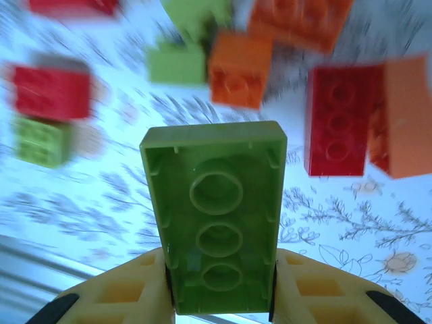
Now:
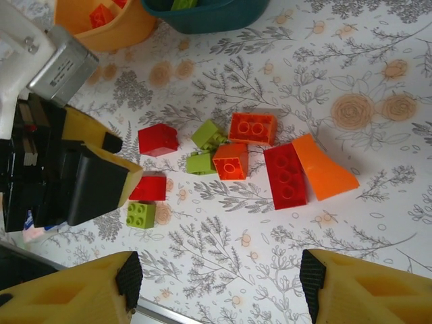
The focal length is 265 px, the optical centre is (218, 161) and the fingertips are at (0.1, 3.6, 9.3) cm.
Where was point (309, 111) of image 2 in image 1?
out of view
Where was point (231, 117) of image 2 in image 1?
out of view
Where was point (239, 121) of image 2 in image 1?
out of view
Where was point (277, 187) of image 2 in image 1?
[322, 139]
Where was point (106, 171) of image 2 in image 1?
out of view
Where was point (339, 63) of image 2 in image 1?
out of view
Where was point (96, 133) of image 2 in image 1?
out of view
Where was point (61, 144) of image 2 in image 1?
out of view
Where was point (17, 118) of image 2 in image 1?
out of view
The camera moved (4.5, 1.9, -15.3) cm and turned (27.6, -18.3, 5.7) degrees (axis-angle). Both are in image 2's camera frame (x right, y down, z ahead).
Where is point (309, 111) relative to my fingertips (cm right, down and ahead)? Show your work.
In image 1: out of view, so can't triangulate
Estimated depth ≈ 28.7 cm
Right of the camera ≈ 10.0 cm
Down from the camera ≈ -5.5 cm
Offset = (right, down, depth) − fingertips = (10.0, -5.5, 28.7) − (0.1, 3.6, 9.3) = (9.9, -9.1, 19.4) cm
Would closing now pinch that exact spot? no
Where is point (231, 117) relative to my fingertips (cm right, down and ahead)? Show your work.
In image 1: out of view, so can't triangulate
Estimated depth ≈ 29.9 cm
Right of the camera = (x − centre x) × depth / focal length = (231 − 218) × 29.9 / 265 = 1.5 cm
Down from the camera = (y − centre y) × depth / focal length = (117 − 161) × 29.9 / 265 = -5.0 cm
Offset = (right, down, depth) − fingertips = (1.5, -5.0, 29.9) − (0.1, 3.6, 9.3) = (1.4, -8.6, 20.6) cm
Would closing now pinch that exact spot? no
